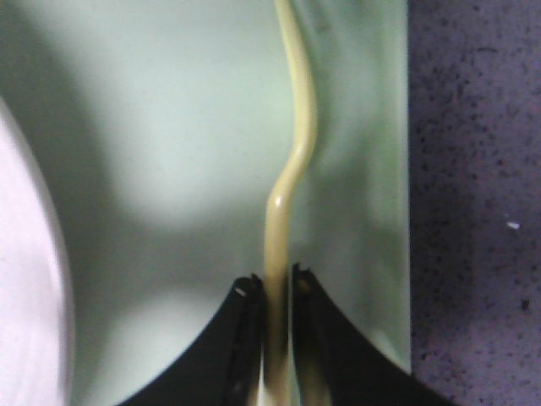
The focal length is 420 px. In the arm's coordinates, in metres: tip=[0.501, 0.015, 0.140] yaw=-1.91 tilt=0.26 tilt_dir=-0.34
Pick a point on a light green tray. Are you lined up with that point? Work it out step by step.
Light green tray: pixel (150, 106)
Going straight down, the gripper lands at: (278, 307)
Error right in the picture: about -0.037 m
Error up in the picture: about 0.058 m
Picture right, in the arm's axes = (cos(yaw), sin(yaw)) = (cos(-1.91), sin(-1.91)) = (-0.333, -0.943)
Picture up, in the arm's axes = (-sin(yaw), cos(yaw)) = (0.943, -0.333)
Move = error right * picture right + error up * picture up = -0.037 * (-0.333, -0.943) + 0.058 * (0.943, -0.333) = (0.067, 0.016) m
Target = tip + move = (0.501, 0.015) + (0.067, 0.016) = (0.568, 0.031) m
Distance to move = sqrt(0.067^2 + 0.016^2) = 0.069 m
Lined up (within 0.02 m)? 0.069 >= 0.02, so no
